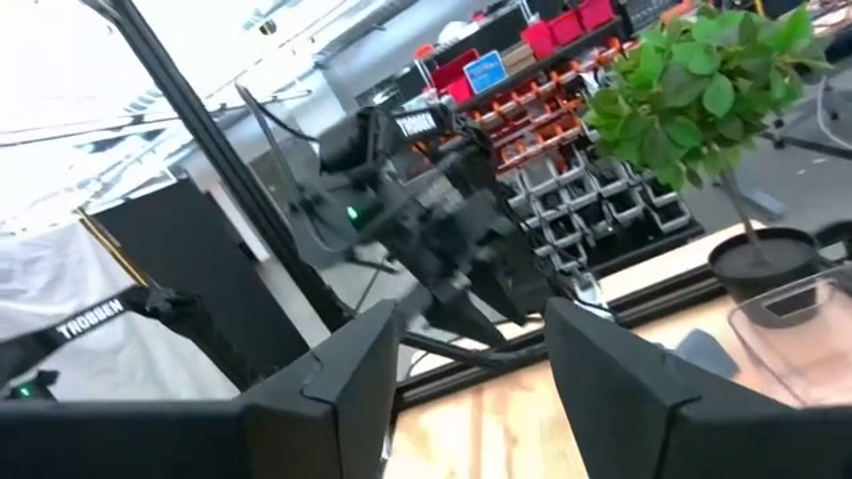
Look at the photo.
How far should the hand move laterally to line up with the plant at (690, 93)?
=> 10.1 inches to the right
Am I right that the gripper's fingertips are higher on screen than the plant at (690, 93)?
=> no
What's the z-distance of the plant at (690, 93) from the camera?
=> 17.0 inches
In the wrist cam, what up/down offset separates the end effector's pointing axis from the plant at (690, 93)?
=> 1.8 inches up
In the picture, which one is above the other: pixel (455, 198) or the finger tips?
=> pixel (455, 198)
